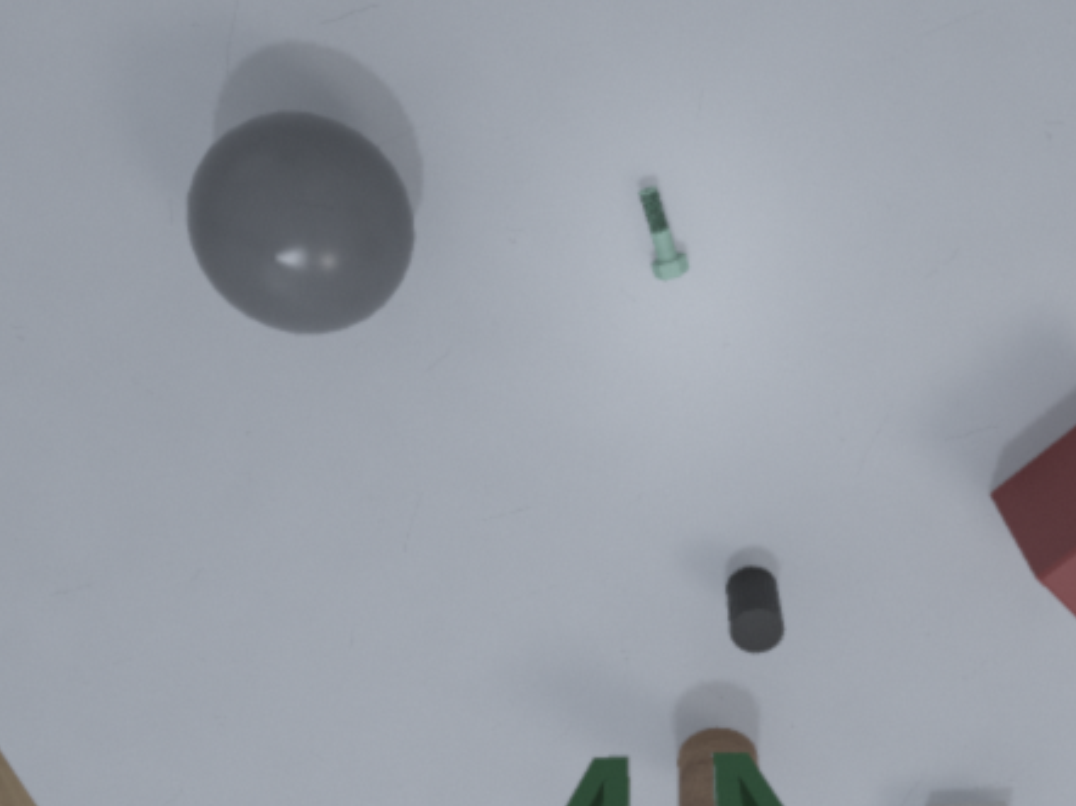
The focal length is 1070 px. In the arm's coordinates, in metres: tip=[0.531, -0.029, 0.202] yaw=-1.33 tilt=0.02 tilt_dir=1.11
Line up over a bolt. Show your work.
Bolt: at (660, 237)
Where the gripper would land: (666, 238)
Offset right in the picture ≈ -0.002 m
Offset up in the picture ≈ 0.000 m
Picture right, in the arm's axes = (cos(yaw), sin(yaw)) = (cos(-1.33), sin(-1.33)) = (0.238, -0.971)
Picture up, in the arm's axes = (-sin(yaw), cos(yaw)) = (0.971, 0.238)
Move = offset right · picture right + offset up · picture up = -0.002 · (0.238, -0.971) + 0.000 · (0.971, 0.238) = (0.000, 0.002) m
Target = tip + move = (0.531, -0.029) + (0.000, 0.002) = (0.531, -0.027) m
Length of the move = √(0.000² + 0.002²) = 0.002 m
Lined up before moving (within 0.02 m)? 0.002 < 0.02, so yes
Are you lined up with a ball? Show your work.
Ball: at (300, 222)
Where the gripper would land: (666, 238)
Offset right in the picture ≈ -0.087 m
Offset up in the picture ≈ 0.018 m
Picture right, in the arm's axes = (cos(yaw), sin(yaw)) = (cos(-1.33), sin(-1.33)) = (0.238, -0.971)
Picture up, in the arm's axes = (-sin(yaw), cos(yaw)) = (0.971, 0.238)
Move = offset right · picture right + offset up · picture up = -0.087 · (0.238, -0.971) + 0.018 · (0.971, 0.238) = (-0.003, 0.089) m
Target = tip + move = (0.531, -0.029) + (-0.003, 0.089) = (0.528, 0.060) m
Length of the move = √((-0.003)² + 0.089²) = 0.089 m
Lined up (within 0.02 m)? 0.089 ≥ 0.02, so no
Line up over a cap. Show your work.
Cap: at (753, 609)
Where the gripper would land: (666, 238)
Offset right in the picture ≈ 0.025 m
Offset up in the picture ≈ -0.116 m
Picture right, in the arm's axes = (cos(yaw), sin(yaw)) = (cos(-1.33), sin(-1.33)) = (0.238, -0.971)
Picture up, in the arm's axes = (-sin(yaw), cos(yaw)) = (0.971, 0.238)
Move = offset right · picture right + offset up · picture up = 0.025 · (0.238, -0.971) + (-0.116) · (0.971, 0.238) = (-0.107, -0.052) m
Target = tip + move = (0.531, -0.029) + (-0.107, -0.052) = (0.424, -0.081) m
Length of the move = √((-0.107)² + (-0.052)²) = 0.119 m
Lined up before moving (within 0.02 m)? 0.119 ≥ 0.02, so no
